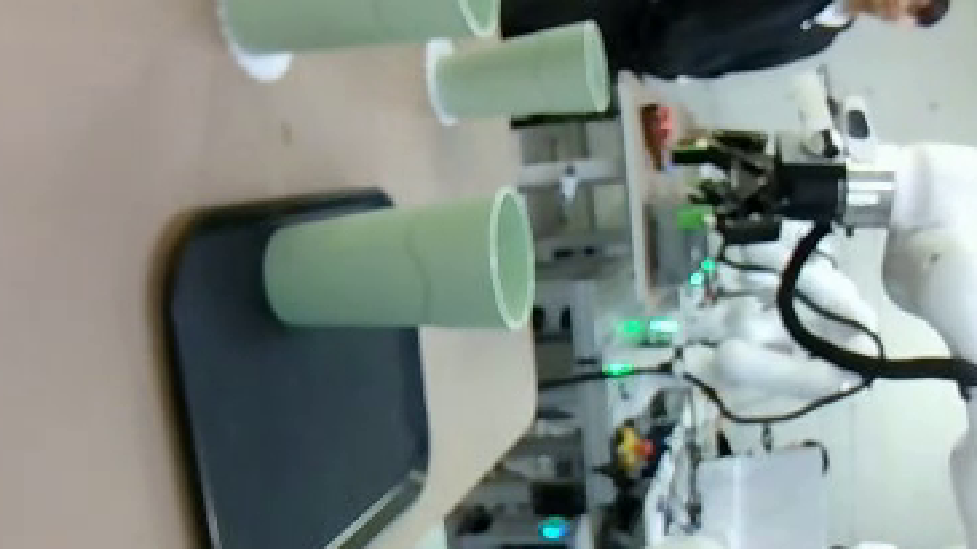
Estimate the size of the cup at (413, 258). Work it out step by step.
True size: about 17.5 cm
Edges: (266, 258), (534, 258)
Apparent size = 534 - 266 = 268 px
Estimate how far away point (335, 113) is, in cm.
73.7
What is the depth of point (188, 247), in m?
0.53
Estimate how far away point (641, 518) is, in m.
2.55
